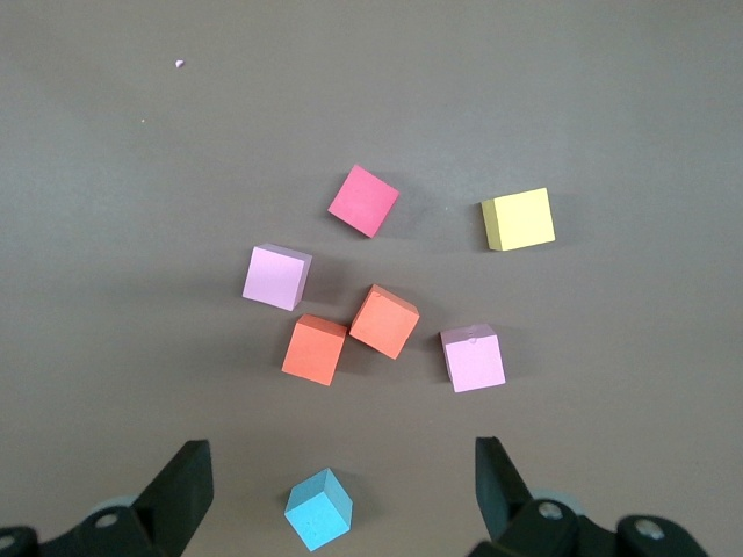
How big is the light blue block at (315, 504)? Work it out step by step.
Actual span ≈ 7.9 cm
Edges: (301, 483), (337, 536)
Apparent span = √((337 − 301)² + (536 − 483)²) = 64 px
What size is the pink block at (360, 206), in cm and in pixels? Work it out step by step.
Actual span ≈ 5.9 cm
Edges: (349, 224), (378, 179)
Apparent span = √((378 − 349)² + (224 − 179)²) = 54 px
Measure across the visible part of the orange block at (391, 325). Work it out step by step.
Actual span ≈ 6.2 cm
Edges: (361, 309), (409, 335)
Apparent span = √((409 − 361)² + (335 − 309)²) = 55 px
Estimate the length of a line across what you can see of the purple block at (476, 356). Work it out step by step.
Actual span ≈ 6.1 cm
Edges: (447, 363), (499, 352)
Apparent span = √((499 − 447)² + (363 − 352)²) = 53 px
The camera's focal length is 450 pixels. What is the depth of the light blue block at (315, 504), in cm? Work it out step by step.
Distance from the camera = focal length × actual span / apparent span = 450 × 7.9 / 64 = 55.5 cm
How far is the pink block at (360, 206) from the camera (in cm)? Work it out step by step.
Distance from the camera = focal length × actual span / apparent span = 450 × 5.9 / 54 = 49.2 cm
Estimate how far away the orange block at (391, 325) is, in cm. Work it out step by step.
Distance from the camera = focal length × actual span / apparent span = 450 × 6.2 / 55 = 50.7 cm
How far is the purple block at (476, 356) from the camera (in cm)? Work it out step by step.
Distance from the camera = focal length × actual span / apparent span = 450 × 6.1 / 53 = 51.8 cm
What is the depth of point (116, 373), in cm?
58.9
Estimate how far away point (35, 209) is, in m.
0.566
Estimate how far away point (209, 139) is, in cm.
54.8
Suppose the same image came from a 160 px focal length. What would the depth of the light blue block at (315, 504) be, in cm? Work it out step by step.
Distance from the camera = focal length × actual span / apparent span = 160 × 7.9 / 64 = 19.8 cm
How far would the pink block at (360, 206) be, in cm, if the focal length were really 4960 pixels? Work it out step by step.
Distance from the camera = focal length × actual span / apparent span = 4960 × 5.9 / 54 = 541.9 cm
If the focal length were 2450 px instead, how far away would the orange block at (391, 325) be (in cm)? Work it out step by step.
Distance from the camera = focal length × actual span / apparent span = 2450 × 6.2 / 55 = 276.2 cm
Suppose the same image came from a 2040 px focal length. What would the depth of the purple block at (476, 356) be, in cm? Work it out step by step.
Distance from the camera = focal length × actual span / apparent span = 2040 × 6.1 / 53 = 234.8 cm
